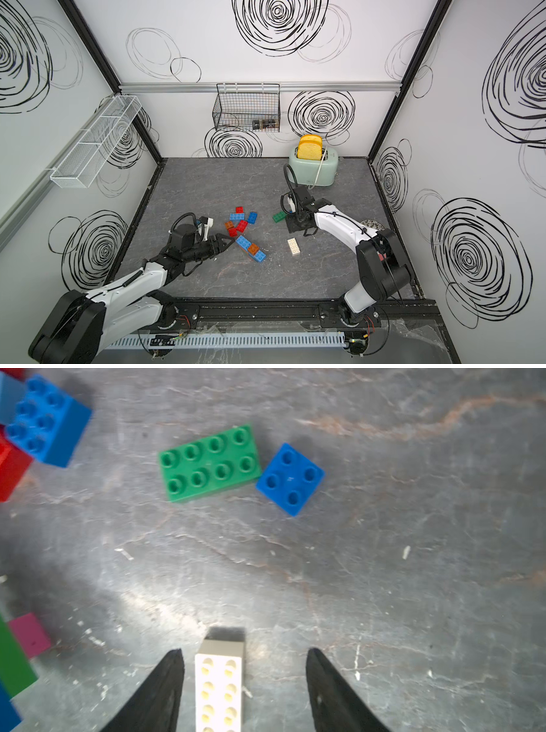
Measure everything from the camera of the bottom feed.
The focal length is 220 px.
Operator: Let's figure out how wide the small blue brick at (290, 478) is. Report lengths in metres.
Robot: 0.032
